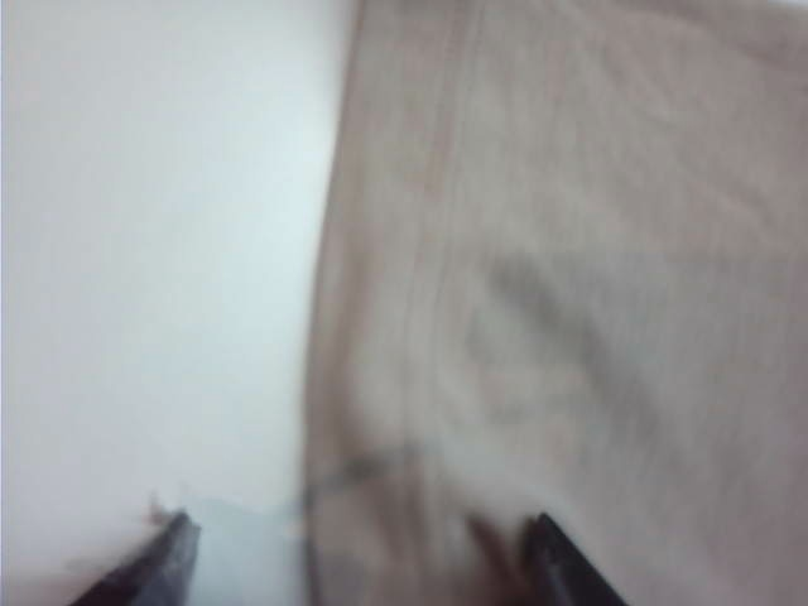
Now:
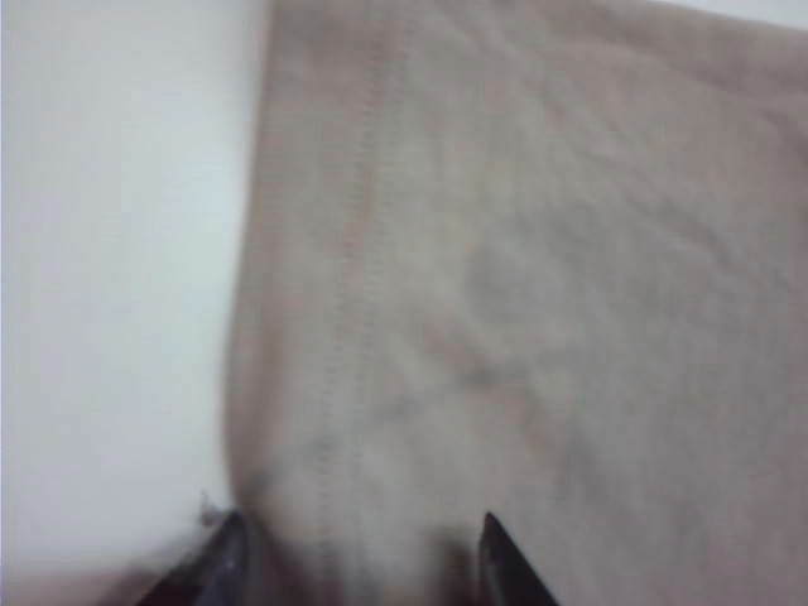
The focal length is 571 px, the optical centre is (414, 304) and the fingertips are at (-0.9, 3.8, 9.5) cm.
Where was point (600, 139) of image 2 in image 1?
[655, 100]
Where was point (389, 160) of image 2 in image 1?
[466, 105]
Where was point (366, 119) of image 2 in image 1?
[447, 65]
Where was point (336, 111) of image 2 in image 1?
[420, 57]
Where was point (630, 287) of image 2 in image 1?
[684, 242]
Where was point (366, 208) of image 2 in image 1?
[445, 149]
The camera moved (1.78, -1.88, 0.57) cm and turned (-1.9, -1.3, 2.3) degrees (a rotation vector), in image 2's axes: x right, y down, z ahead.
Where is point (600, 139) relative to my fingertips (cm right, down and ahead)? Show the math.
Same point in image 1: (655, 100)
Lens distortion: small
Corrected for the turn = (655, 100) rotated by (1.9, 1.3, -2.3) degrees = (665, 66)
Parallax in y = 66 - 139 = -73 px
Pixels from centre = 66 - 304 = -238 px
Depth = (focal length * move down - pixels from centre * move ahead) / parallax = (571 * (-1.88) - (-238) * 0.57) / (-73) = (-1073.48 - (-135.66)) / (-73) = -937.82 / (-73) = 12.8 cm
Right of the camera = (x - centre x) * depth / focal length = (600 - 414) * 12.8 / 571 = 4.2 cm
Down from the camera = (y - centre y) * depth / focal length = (139 - 304) * 12.8 / 571 = -3.7 cm
From the fingertips = (right, down, depth) - fingertips = (4.2, -3.7, 12.8) - (-0.9, 3.8, 9.5) = (5.1, -7.5, 3.3) cm
Is that point where the fingertips would close? no
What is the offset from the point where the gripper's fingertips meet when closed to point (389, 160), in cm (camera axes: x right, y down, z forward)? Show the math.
Same point in image 1: (466, 105)
Lens distortion: small
Corrected for the turn = (466, 105) rotated by (1.9, 1.3, -2.3) degrees = (471, 81)
Parallax in x = 471 - 389 = 82 px
Pixels from centre = 471 - 414 = 57 px
Depth = (focal length * move right - pixels from centre * move ahead) / parallax = (571 * 1.78 - 57 * 0.57) / 82 = (1016.38 - 32.49) / 82 = 983.89 / 82 = 12.0 cm
Right of the camera = (x - centre x) * depth / focal length = (389 - 414) * 12.0 / 571 = -0.5 cm
Down from the camera = (y - centre y) * depth / focal length = (160 - 304) * 12.0 / 571 = -3.0 cm
From the fingertips = (right, down, depth) - fingertips = (-0.5, -3.0, 12.0) - (-0.9, 3.8, 9.5) = (0.4, -6.8, 2.5) cm
Is that point where the fingertips would close? no
